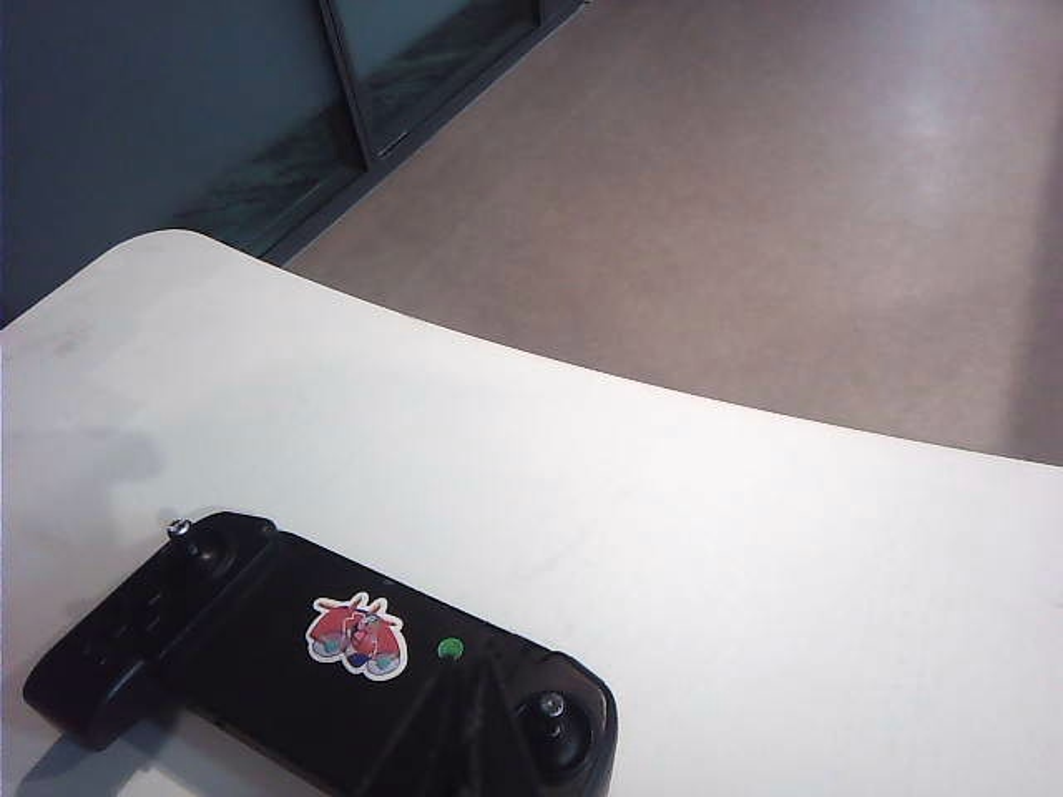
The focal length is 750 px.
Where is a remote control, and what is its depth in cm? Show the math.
Pixel: (251, 638)
Edge pixels: (85, 616), (616, 718)
Size in pixels = √((616 - 85)² + (718 - 616)²) = 541 px
True size ≈ 22.0 cm
Distance = focal length × true size / size in pixels = 750 × 22.0 / 541 = 30.5 cm
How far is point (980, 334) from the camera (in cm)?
139.2
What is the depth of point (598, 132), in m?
2.011
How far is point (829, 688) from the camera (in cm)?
30.1
